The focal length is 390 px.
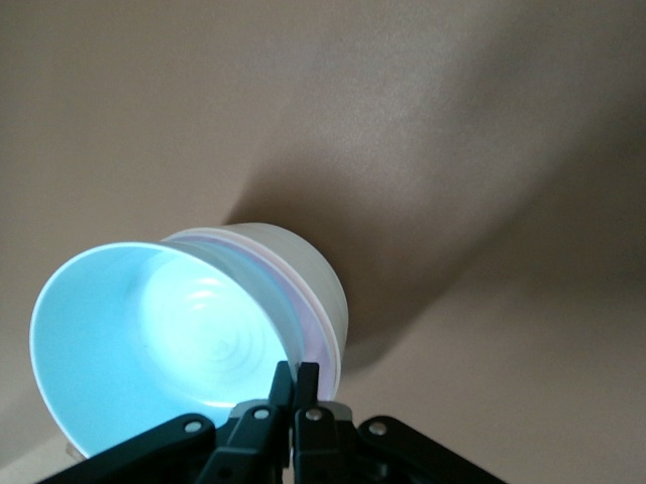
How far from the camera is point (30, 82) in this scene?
0.836 ft

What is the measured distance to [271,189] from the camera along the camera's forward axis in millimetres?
213

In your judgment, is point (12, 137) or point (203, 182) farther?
point (12, 137)

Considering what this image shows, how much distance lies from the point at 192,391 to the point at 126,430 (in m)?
0.04

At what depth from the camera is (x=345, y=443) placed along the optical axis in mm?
109

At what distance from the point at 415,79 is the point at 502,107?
1.48 inches

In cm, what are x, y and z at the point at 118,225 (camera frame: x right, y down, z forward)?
(-14.5, -1.3, 27.1)

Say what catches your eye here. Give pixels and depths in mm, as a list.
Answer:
- white bowl (304, 264): 185 mm
- pink bowl (315, 321): 169 mm

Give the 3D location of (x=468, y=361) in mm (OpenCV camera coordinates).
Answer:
(74, 61, 201)

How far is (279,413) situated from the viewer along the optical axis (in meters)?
0.12

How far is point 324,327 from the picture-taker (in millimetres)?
170

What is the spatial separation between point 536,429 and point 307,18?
23.2cm

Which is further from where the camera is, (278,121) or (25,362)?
(25,362)

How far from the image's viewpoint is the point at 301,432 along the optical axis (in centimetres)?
10.7

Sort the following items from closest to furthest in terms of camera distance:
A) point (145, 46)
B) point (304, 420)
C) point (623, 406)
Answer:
point (304, 420) < point (623, 406) < point (145, 46)

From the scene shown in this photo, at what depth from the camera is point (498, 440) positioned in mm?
212

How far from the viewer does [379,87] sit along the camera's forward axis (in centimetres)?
17.3

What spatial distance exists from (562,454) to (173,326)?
0.21 metres
